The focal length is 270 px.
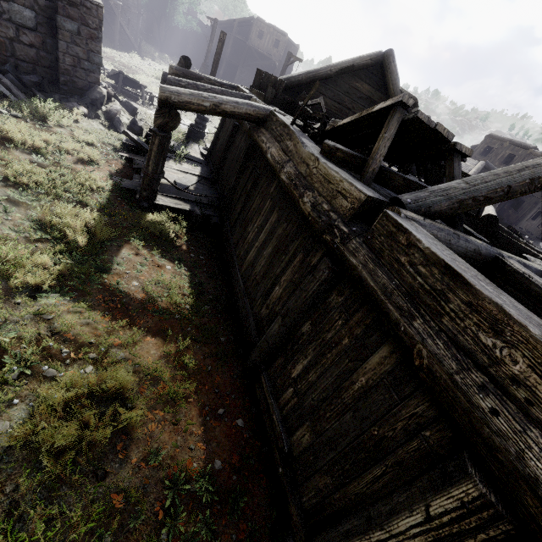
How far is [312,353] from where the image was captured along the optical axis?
134 inches

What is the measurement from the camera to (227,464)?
11.1ft

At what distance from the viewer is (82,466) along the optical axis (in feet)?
8.91

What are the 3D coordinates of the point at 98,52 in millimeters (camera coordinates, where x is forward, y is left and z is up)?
(9859, 6270, 7934)

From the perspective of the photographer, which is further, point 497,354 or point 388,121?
point 388,121

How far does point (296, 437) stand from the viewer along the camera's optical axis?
3.41m

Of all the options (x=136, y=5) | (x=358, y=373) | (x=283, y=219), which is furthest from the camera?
(x=136, y=5)

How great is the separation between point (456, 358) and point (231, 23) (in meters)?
51.7

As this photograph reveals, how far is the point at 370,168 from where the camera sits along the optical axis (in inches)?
151

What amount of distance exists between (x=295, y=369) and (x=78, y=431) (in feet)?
8.27

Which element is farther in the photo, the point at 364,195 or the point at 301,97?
the point at 301,97

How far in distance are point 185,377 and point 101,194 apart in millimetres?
4982

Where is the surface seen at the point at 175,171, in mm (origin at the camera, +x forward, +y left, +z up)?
(9188, 3230, 3374)

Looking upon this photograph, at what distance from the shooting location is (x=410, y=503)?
79.1 inches

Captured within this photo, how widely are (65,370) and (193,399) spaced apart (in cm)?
162

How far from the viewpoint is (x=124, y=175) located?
7855mm

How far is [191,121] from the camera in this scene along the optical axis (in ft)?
56.6

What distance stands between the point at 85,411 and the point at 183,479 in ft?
4.38

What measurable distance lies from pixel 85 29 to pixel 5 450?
41.3 ft

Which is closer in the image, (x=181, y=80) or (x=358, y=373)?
(x=358, y=373)

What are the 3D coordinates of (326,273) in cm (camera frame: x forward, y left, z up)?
(341, -70, -3)

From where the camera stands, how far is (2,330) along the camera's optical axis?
3238 mm

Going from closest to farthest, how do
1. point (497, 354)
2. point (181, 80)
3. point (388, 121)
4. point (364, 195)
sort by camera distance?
point (497, 354) → point (364, 195) → point (388, 121) → point (181, 80)
